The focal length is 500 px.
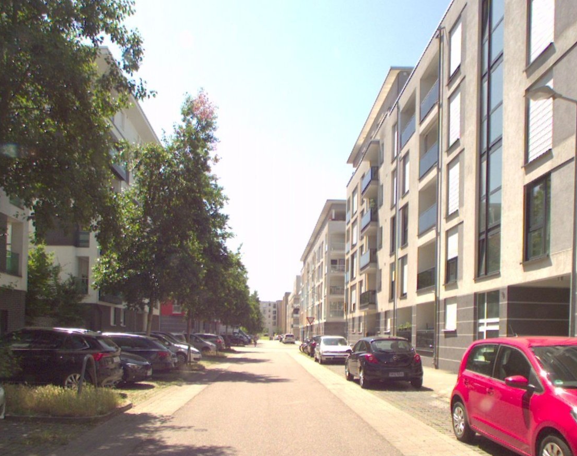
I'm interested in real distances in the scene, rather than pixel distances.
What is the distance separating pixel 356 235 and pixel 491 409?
130 feet

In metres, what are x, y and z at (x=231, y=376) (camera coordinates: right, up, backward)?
(-2.07, -5.26, -17.56)

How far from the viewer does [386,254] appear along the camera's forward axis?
32898mm

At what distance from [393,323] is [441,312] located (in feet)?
27.4

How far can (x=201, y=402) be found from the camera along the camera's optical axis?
34.4 ft

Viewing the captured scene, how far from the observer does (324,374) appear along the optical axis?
59.9ft

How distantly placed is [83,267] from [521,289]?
85.6 feet

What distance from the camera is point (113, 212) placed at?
11.0m

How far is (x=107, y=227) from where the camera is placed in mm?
11429

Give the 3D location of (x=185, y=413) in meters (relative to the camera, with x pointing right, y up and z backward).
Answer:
(-1.93, -3.39, -8.91)

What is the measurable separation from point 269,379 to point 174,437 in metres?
9.95

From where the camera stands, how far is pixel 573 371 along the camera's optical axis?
636 cm

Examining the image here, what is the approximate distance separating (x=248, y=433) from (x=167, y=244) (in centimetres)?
1466

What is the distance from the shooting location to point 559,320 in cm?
1593

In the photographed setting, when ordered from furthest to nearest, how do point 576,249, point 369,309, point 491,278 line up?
1. point 369,309
2. point 491,278
3. point 576,249

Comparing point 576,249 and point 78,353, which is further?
point 576,249

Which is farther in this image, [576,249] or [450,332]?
[450,332]

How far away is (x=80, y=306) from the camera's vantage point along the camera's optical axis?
27953 mm

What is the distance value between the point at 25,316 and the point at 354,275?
98.8 ft

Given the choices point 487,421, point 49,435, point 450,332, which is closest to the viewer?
point 487,421

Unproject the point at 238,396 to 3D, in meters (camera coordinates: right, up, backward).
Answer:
(-1.22, -3.94, -11.54)

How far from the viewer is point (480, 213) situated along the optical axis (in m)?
19.2

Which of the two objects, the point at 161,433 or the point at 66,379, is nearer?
the point at 161,433
